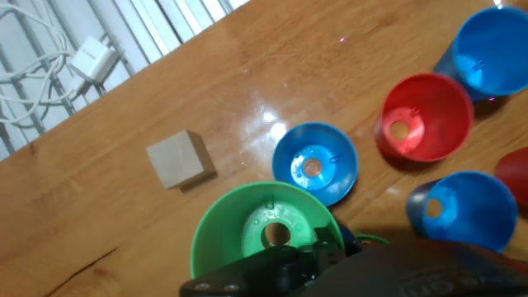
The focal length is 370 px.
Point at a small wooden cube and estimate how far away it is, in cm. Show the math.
Location: (180, 159)
Edge pixels: (156, 172), (206, 148)
Span in the image = √((206 - 156)² + (172 - 148)²) = 55 px
Real span ≈ 6.0 cm
Distance = focal length × real span / span in the image = 370 × 6.0 / 55 = 40.4 cm
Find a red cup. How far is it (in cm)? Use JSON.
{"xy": [427, 101], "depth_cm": 37.9}
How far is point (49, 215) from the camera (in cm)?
45.2
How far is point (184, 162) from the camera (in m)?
0.39
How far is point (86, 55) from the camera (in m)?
0.43
